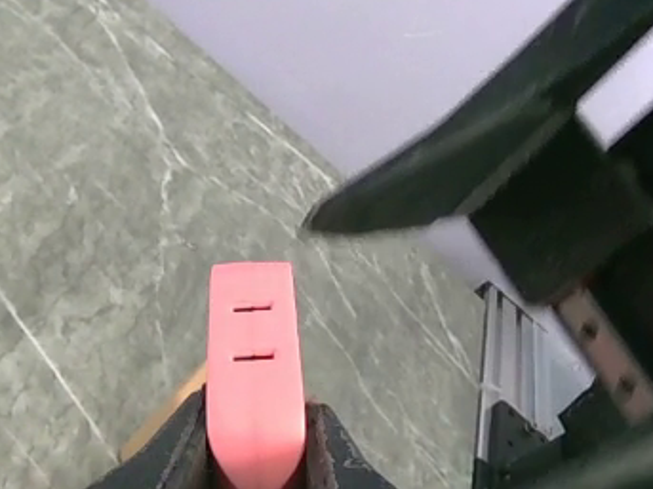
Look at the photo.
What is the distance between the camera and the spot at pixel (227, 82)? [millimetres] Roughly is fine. 716 millimeters
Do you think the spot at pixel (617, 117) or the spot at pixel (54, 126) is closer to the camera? the spot at pixel (54, 126)
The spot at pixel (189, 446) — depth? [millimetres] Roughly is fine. 108 millimeters
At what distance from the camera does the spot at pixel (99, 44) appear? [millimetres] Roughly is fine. 610 millimeters
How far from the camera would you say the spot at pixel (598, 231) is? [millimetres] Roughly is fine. 224 millimeters
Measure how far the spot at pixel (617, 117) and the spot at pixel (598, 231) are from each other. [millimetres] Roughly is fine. 528 millimeters
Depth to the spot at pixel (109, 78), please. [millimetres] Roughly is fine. 588 millimeters
